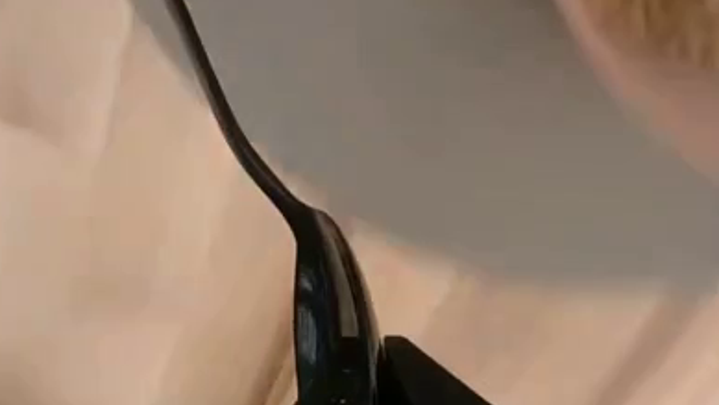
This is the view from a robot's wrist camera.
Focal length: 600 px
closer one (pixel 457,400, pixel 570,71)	pixel 457,400
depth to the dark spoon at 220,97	0.202 m
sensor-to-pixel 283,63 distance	0.198 m
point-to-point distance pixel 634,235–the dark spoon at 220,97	0.156 m
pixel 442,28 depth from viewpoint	0.195 m
